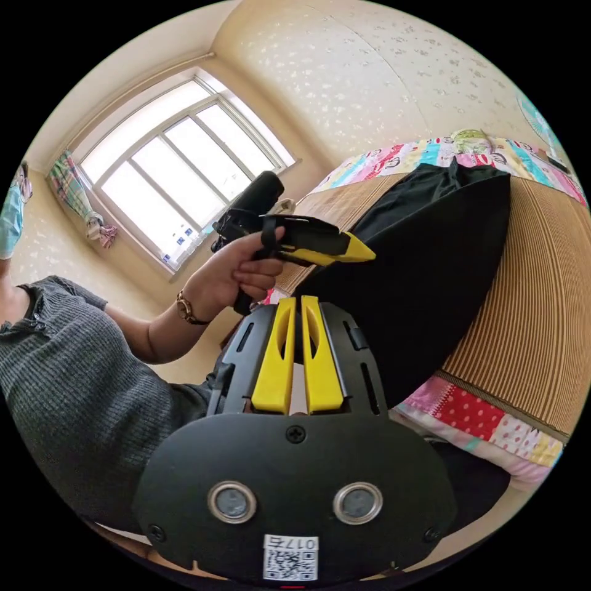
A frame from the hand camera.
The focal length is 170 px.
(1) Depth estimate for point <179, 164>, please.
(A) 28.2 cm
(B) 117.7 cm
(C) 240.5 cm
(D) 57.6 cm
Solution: (B) 117.7 cm
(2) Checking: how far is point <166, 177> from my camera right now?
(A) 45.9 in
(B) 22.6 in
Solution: (A) 45.9 in
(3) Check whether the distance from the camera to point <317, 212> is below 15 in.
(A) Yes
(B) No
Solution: (B) No
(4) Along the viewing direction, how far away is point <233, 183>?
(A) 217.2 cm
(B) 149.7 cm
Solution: (B) 149.7 cm
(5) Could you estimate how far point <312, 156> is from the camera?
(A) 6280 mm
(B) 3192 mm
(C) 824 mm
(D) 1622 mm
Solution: (D) 1622 mm
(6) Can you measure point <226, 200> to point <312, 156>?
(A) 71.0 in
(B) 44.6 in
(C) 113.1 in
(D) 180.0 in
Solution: (B) 44.6 in
